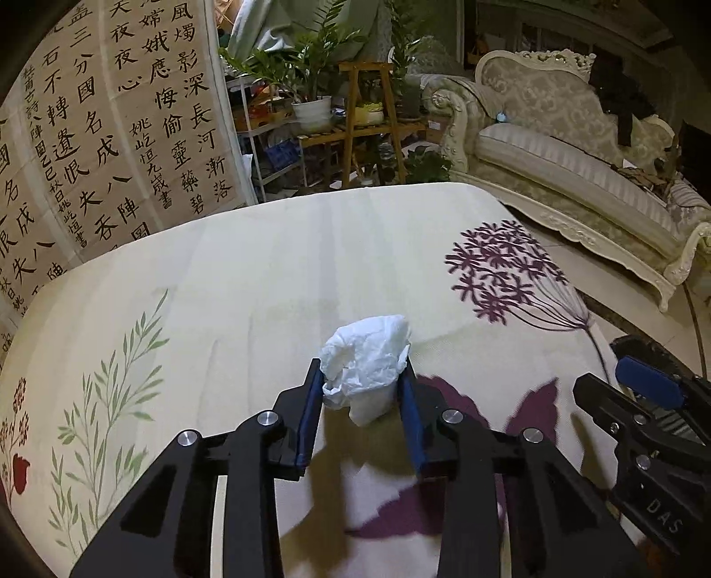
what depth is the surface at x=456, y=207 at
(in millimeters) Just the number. 240
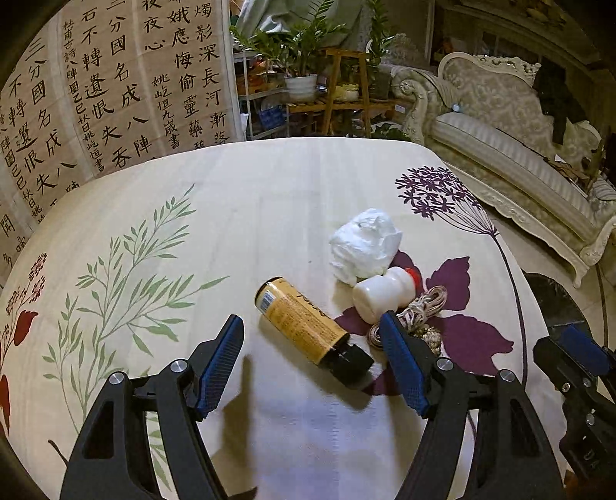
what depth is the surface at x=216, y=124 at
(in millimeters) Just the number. 781
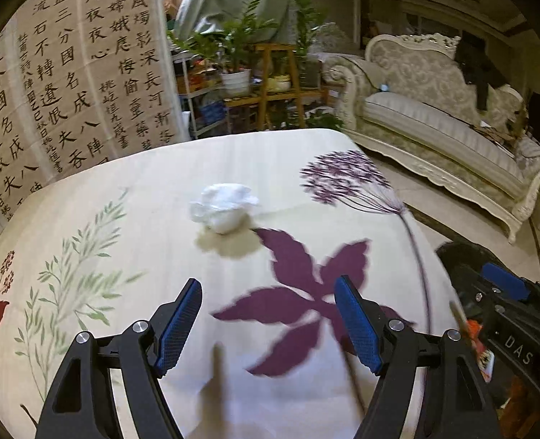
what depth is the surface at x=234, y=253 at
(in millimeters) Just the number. 172
